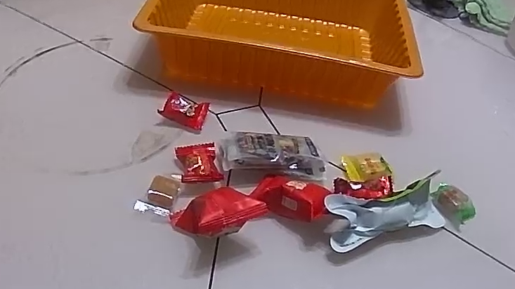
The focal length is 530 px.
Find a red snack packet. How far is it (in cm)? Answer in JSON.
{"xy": [225, 208], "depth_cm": 36.2}
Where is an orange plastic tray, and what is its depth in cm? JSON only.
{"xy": [225, 18], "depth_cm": 60.7}
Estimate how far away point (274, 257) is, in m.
0.397
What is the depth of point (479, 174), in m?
0.489
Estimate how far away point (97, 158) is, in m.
0.437
